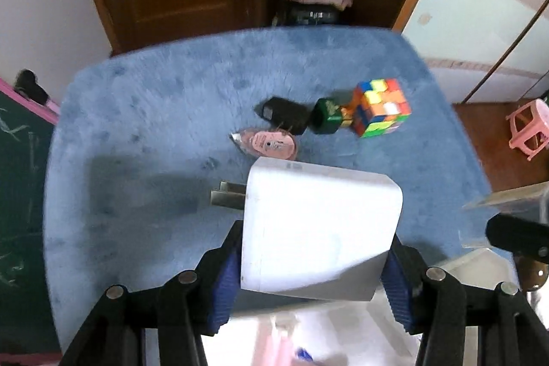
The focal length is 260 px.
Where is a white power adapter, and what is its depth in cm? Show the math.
Location: (317, 227)
Opposite edges: (243, 222), (392, 242)
Apparent size = √((392 - 243)² + (242 - 222)²) = 150 px
True size ≈ 6.2 cm
Depth = focal length × true size / apparent size = 260 × 6.2 / 150 = 10.7 cm
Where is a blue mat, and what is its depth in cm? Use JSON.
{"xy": [138, 129], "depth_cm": 29.0}
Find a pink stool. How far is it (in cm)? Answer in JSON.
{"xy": [532, 129], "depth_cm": 114.7}
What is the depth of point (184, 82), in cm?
33.2
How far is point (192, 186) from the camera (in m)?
0.274
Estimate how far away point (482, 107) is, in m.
1.417
